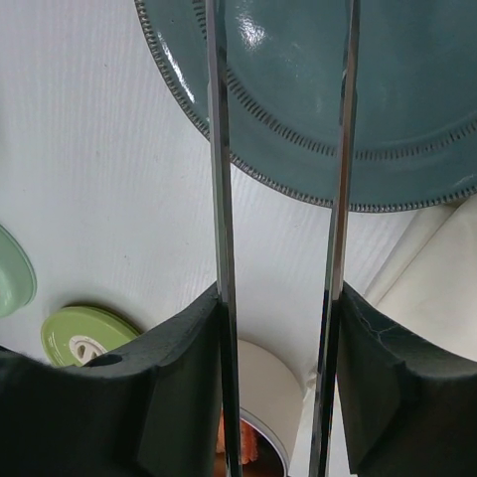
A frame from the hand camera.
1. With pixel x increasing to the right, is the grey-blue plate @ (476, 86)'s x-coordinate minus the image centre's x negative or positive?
positive
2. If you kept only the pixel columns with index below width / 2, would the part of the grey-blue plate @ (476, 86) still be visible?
no
